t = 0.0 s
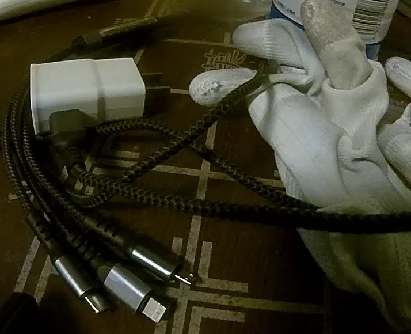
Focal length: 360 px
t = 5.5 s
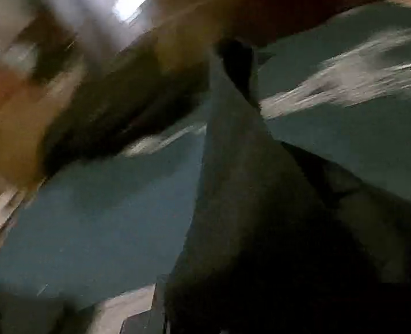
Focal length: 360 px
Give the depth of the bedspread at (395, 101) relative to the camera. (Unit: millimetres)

471

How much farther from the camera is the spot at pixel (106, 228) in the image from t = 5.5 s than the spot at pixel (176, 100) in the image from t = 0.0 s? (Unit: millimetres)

446

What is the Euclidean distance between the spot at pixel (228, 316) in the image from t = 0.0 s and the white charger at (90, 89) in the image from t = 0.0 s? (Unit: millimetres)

109

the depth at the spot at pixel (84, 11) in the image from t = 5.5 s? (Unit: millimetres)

2301

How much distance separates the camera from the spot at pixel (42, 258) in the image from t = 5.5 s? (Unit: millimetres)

640

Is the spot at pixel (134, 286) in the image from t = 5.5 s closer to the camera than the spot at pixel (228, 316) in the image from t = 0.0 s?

no

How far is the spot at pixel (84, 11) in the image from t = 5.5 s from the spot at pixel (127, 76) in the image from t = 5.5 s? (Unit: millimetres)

1767

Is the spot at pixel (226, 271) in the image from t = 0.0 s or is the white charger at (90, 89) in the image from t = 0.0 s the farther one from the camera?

white charger at (90, 89) in the image from t = 0.0 s

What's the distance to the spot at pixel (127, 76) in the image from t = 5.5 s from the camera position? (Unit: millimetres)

927

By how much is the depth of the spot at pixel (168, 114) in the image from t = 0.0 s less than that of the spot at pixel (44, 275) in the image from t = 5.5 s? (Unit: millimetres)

418

